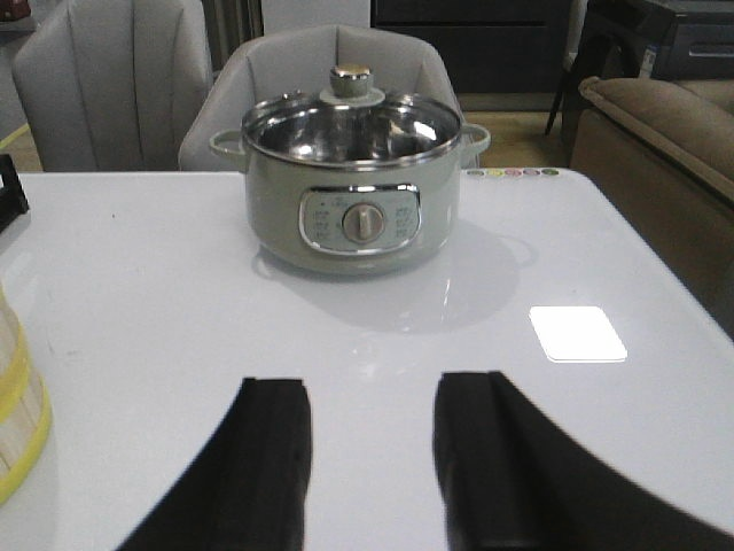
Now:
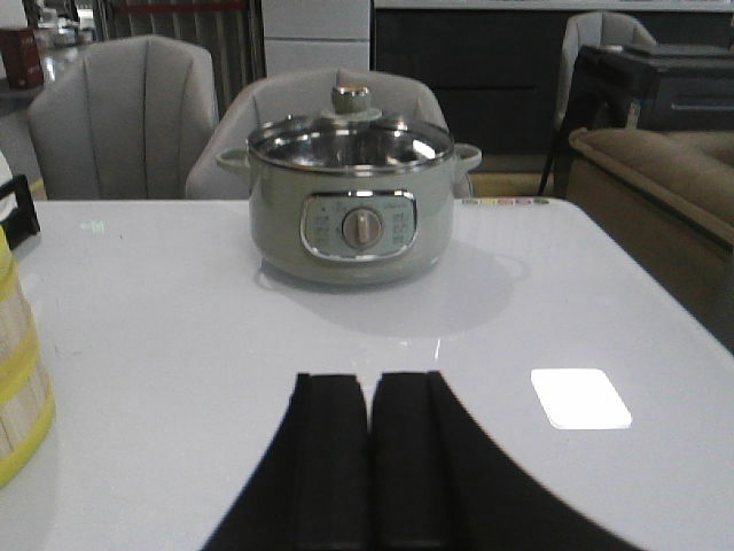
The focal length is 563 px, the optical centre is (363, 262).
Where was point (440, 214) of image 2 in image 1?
[446, 201]
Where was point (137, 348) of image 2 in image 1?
[133, 349]
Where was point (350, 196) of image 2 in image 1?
[351, 192]
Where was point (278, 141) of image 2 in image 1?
[272, 121]
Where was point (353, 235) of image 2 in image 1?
[355, 231]
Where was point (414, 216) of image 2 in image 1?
[418, 209]
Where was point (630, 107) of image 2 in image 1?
[645, 53]
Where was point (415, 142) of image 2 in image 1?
[420, 125]
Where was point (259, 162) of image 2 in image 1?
[254, 151]
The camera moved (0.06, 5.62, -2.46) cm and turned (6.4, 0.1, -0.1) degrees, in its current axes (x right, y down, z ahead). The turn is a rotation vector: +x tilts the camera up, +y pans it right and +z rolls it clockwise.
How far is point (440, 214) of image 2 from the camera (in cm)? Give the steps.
Match in image 1: (446, 201)
Lens distortion: small
Without the rotation = (446, 201) rotated by (-6.4, -0.1, 0.1) degrees = (445, 264)
Parallax in y = 264 - 214 = 50 px
Pixels from centre = 264 - 262 = 2 px
Depth = (focal length × move down - pixels from centre × move ahead) / parallax = (563 × 5.62 - 2 × (-2.46)) / 50 = (3164.06 - (-4.92)) / 50 = 3168.98 / 50 = 63.4 cm
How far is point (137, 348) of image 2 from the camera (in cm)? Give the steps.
Match in image 1: (133, 349)
Lens distortion: small
Without the rotation = (133, 349) rotated by (-6.4, -0.1, 0.1) degrees = (126, 414)
Parallax in y = 414 - 348 = 66 px
Pixels from centre = 414 - 262 = 152 px
Depth = (focal length × move down - pixels from centre × move ahead) / parallax = (563 × 5.62 - 152 × (-2.46)) / 66 = (3164.06 - (-373.92)) / 66 = 3537.98 / 66 = 53.6 cm
